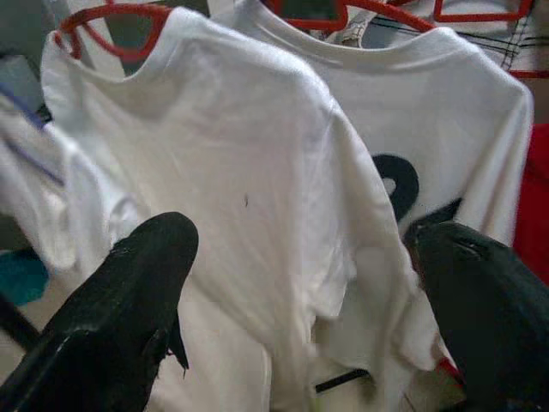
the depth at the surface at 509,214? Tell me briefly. About 268 millimetres.
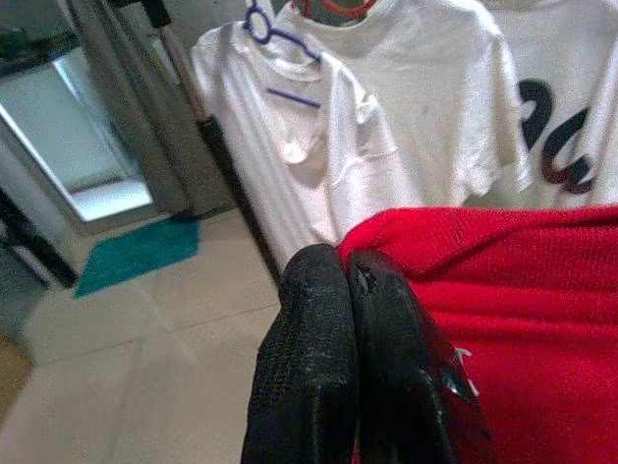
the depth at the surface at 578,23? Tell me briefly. About 404 millimetres.
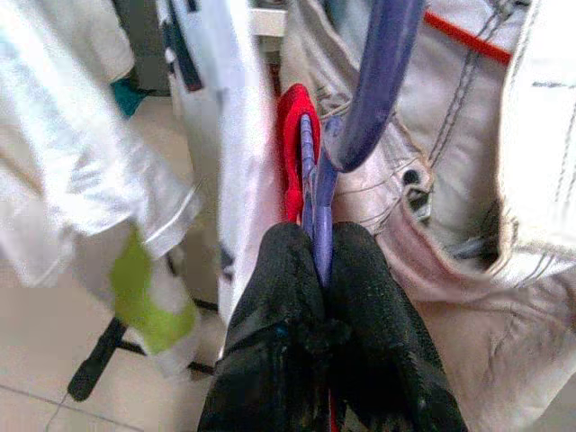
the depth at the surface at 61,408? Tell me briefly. About 750 millimetres.
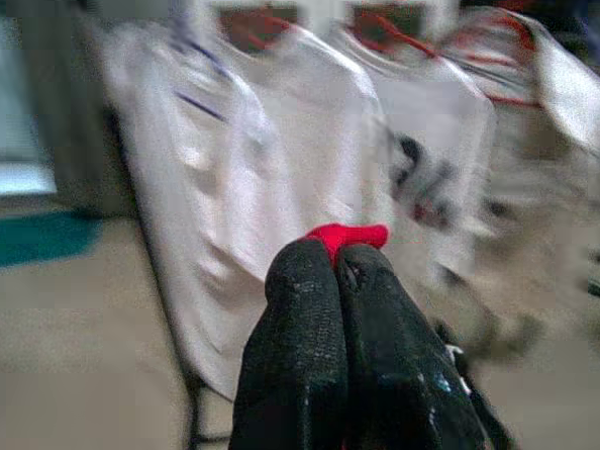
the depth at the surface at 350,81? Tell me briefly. About 447 millimetres.
